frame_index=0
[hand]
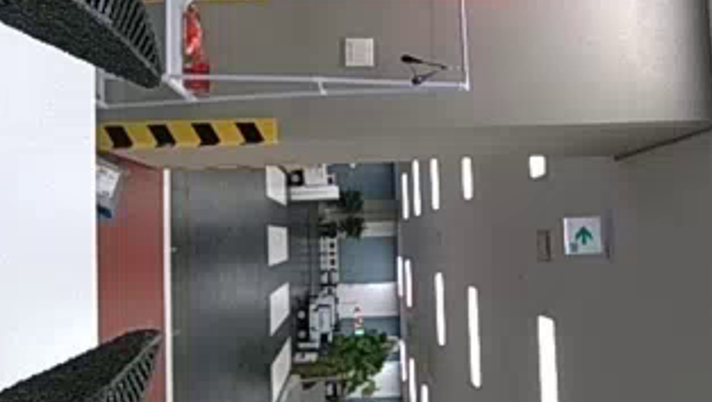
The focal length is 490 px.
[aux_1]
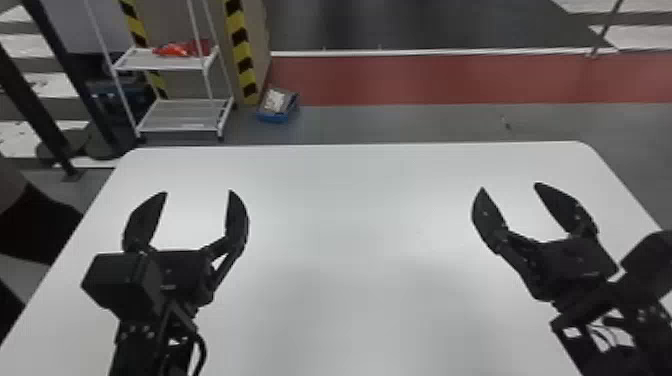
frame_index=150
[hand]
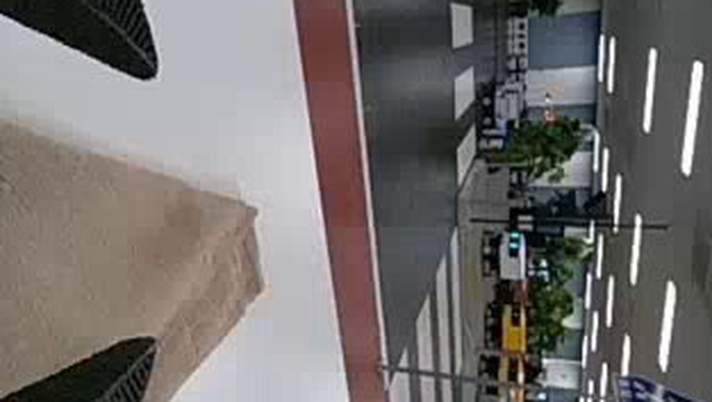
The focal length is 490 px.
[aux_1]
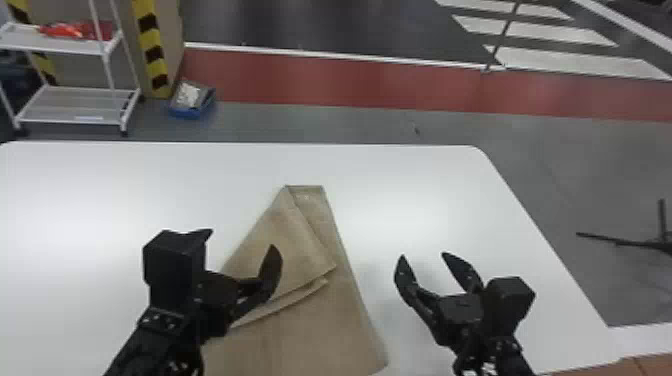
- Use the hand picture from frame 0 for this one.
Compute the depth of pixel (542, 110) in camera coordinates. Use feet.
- 6.9 ft
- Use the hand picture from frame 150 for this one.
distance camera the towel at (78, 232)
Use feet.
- 0.9 ft
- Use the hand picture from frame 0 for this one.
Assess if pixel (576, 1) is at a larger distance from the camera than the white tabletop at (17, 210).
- yes
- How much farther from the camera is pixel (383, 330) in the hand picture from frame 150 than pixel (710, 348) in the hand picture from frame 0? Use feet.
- 5.0 ft
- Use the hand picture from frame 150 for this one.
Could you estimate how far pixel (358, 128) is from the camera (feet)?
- 10.3 ft
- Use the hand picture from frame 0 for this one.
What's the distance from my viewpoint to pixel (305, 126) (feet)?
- 6.9 ft
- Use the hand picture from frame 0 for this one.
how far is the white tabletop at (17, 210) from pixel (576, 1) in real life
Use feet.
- 7.5 ft
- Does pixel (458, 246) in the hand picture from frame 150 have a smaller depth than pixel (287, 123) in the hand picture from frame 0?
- no
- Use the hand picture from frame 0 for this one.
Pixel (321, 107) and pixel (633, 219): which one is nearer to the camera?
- pixel (321, 107)
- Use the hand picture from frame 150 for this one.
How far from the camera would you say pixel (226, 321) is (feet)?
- 1.4 ft
